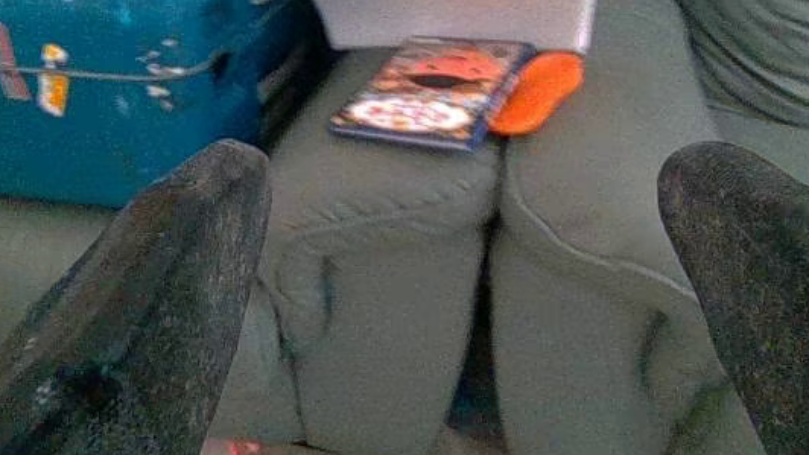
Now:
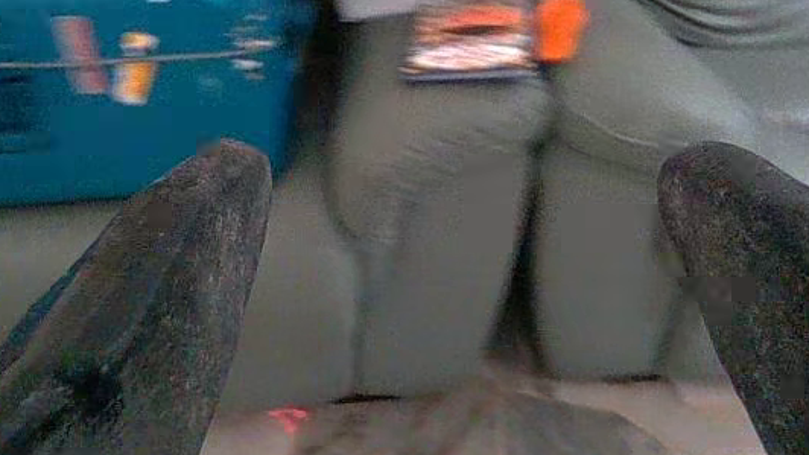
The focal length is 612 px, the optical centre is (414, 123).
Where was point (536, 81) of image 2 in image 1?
[482, 155]
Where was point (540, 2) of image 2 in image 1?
[534, 56]
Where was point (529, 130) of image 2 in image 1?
[458, 211]
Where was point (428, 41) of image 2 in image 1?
[383, 88]
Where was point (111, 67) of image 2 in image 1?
[32, 76]
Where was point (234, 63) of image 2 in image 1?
[145, 88]
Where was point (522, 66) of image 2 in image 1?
[455, 136]
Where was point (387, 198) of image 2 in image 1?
[292, 259]
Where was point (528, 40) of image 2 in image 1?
[485, 104]
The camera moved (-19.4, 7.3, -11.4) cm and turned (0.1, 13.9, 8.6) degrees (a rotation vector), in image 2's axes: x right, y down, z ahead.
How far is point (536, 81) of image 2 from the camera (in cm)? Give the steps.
Same point in image 1: (482, 155)
Lens distortion: small
With the camera's turn undone = (482, 155) rotated by (-0.1, -13.9, -8.6) degrees = (337, 157)
Shift in x = 337 - 536 = -199 px
Pixels from centre = 337 - 414 = -77 px
Depth = (focal length * move right - pixels from centre * move ahead) / shift = (612 * (-19.4) - (-77) * (-11.4)) / (-199) = (-11872.8 - 877.8) / (-199) = -12750.6 / (-199) = 64.1 cm
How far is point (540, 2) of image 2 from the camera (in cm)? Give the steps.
Same point in image 1: (534, 56)
Lens distortion: small
With the camera's turn undone = (534, 56) rotated by (-0.1, -13.9, -8.6) degrees = (373, 52)
Shift in x = 373 - 540 = -167 px
Pixels from centre = 373 - 414 = -41 px
Depth = (focal length * move right - pixels from centre * move ahead) / shift = (612 * (-19.4) - (-41) * (-11.4)) / (-167) = (-11872.8 - 467.4) / (-167) = -12340.2 / (-167) = 73.9 cm
